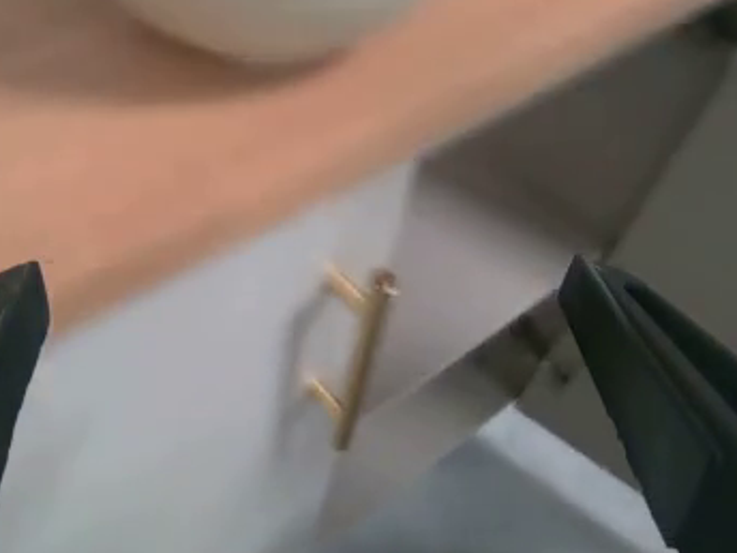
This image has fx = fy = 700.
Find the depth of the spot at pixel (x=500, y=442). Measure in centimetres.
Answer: Around 105.6 centimetres.
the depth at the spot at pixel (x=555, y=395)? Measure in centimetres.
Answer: The spot at pixel (x=555, y=395) sits about 95.1 centimetres away.
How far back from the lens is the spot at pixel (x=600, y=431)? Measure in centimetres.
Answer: Maybe 94.6 centimetres.
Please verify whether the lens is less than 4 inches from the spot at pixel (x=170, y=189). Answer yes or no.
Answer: no
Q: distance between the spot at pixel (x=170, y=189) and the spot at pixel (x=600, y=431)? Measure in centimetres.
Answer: I get 84.5 centimetres.
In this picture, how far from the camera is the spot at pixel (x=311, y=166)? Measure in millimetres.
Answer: About 239 millimetres.
